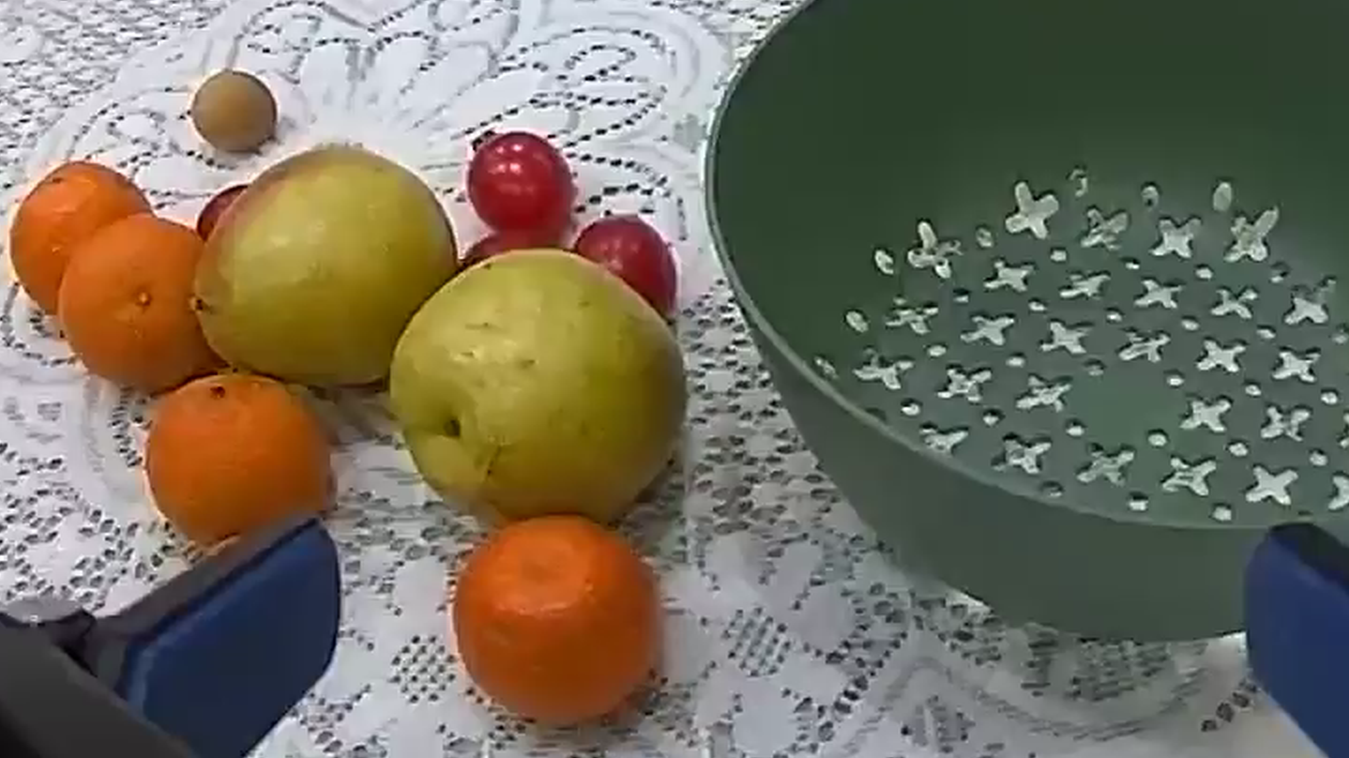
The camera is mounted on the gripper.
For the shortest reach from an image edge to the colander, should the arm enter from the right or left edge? Right
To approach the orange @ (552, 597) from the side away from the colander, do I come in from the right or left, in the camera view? Left
